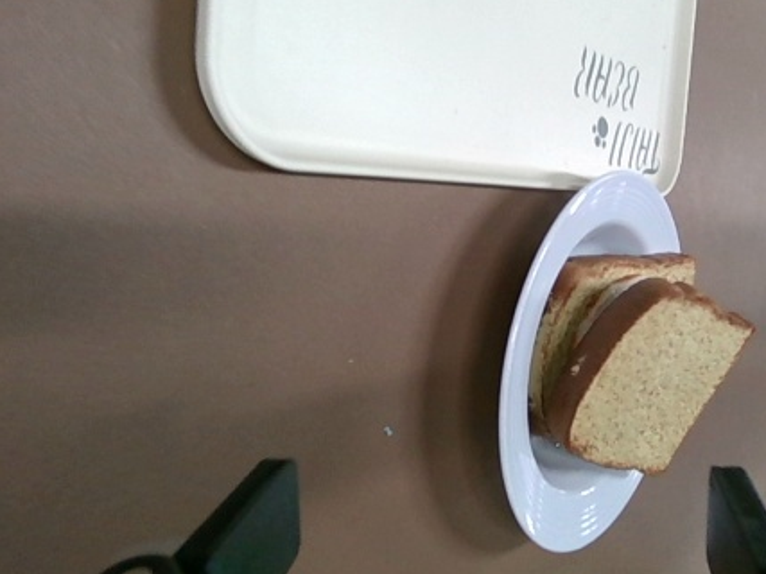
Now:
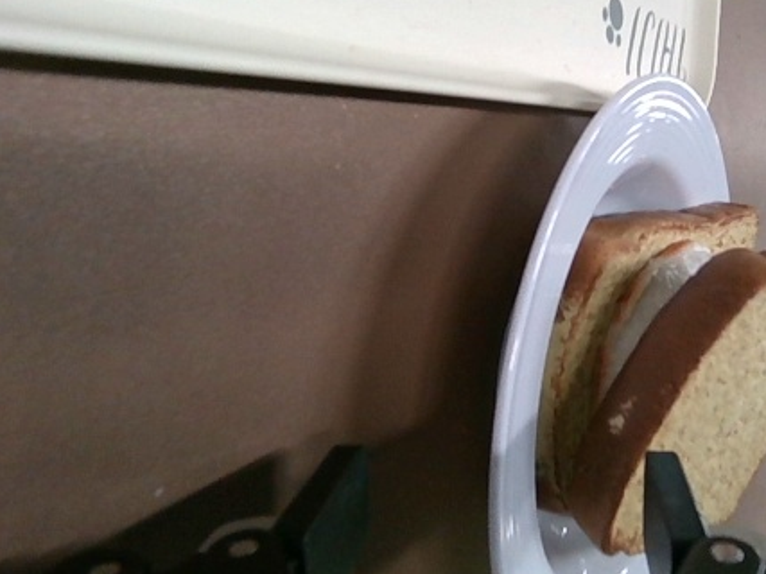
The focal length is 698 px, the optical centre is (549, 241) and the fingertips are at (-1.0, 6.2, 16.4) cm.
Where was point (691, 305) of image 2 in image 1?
[621, 306]
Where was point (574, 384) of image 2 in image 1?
[556, 353]
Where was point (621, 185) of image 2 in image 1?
[594, 237]
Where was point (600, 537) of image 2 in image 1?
[563, 438]
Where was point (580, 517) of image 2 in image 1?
[554, 427]
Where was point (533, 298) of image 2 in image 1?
[530, 295]
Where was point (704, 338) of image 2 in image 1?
[626, 324]
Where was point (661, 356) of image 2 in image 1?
[602, 333]
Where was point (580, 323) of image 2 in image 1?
[561, 316]
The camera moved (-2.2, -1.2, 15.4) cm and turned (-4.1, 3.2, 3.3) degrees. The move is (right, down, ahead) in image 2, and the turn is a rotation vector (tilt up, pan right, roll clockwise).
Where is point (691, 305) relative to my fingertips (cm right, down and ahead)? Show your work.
Match in image 1: (621, 306)
Lens distortion: small
Corrected for the turn = (621, 306) rotated by (4.1, -3.2, -3.3) degrees = (584, 253)
Parallax in x = 584 − 691 = -107 px
Pixels from centre = 584 − 549 = 35 px
Depth = (focal length × move right − pixels from centre × move ahead) ÷ parallax = (698 × (-2.2) − 35 × 15.4) ÷ (-107) = (-1535.6 − 539) ÷ (-107) = -2074.6 ÷ (-107) = 19.4 cm
Right of the camera = (x − centre x) × depth ÷ focal length = (691 − 549) × 19.4 ÷ 698 = 3.9 cm
Down from the camera = (y − centre y) × depth ÷ focal length = (305 − 241) × 19.4 ÷ 698 = 1.8 cm
Offset = (right, down, depth) − fingertips = (3.9, 1.8, 19.4) − (-1.0, 6.2, 16.4) = (4.9, -4.4, 3.0) cm
Between the fingers? no
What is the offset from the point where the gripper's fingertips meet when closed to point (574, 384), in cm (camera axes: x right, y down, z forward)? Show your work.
Match in image 1: (556, 353)
Lens distortion: small
Corrected for the turn = (556, 353) rotated by (4.1, -3.2, -3.3) degrees = (522, 303)
Parallax in y = 303 − 384 = -81 px
Pixels from centre = 303 − 241 = 62 px
Depth = (focal length × move down − pixels from centre × move ahead) ÷ parallax = (698 × (-1.2) − 62 × 15.4) ÷ (-81) = (-837.6 − 954.8) ÷ (-81) = -1792.4 ÷ (-81) = 22.1 cm
Right of the camera = (x − centre x) × depth ÷ focal length = (574 − 549) × 22.1 ÷ 698 = 0.8 cm
Down from the camera = (y − centre y) × depth ÷ focal length = (384 − 241) × 22.1 ÷ 698 = 4.5 cm
Offset = (right, down, depth) − fingertips = (0.8, 4.5, 22.1) − (-1.0, 6.2, 16.4) = (1.8, -1.7, 5.7) cm
Between the fingers? no
